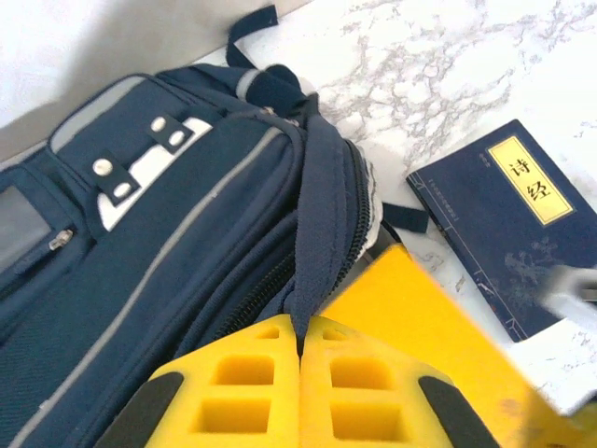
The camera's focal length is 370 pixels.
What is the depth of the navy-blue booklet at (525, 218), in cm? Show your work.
Physical size ≈ 13.5 cm
Endpoints: (462, 261), (574, 187)
Size in pixels = √((574 − 462)² + (261 − 187)²) = 134 px
Distance from the camera = focal length × physical size / size in pixels = 370 × 13.5 / 134 = 37.3 cm
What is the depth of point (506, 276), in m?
0.338
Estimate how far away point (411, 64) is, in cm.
44.0
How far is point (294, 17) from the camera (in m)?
0.474
